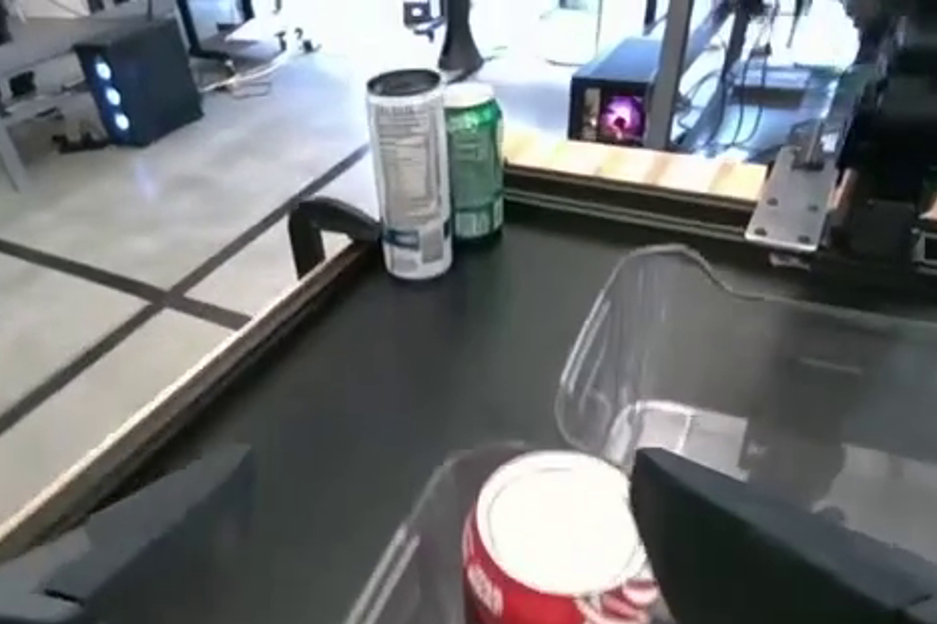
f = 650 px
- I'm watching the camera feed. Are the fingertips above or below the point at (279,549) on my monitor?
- above
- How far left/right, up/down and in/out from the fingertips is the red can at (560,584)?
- 0.040 metres right, 0.068 metres down, 0.059 metres forward
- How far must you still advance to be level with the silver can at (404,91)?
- 0.397 metres
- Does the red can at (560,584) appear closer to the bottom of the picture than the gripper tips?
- yes
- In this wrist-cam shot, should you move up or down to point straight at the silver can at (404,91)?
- up
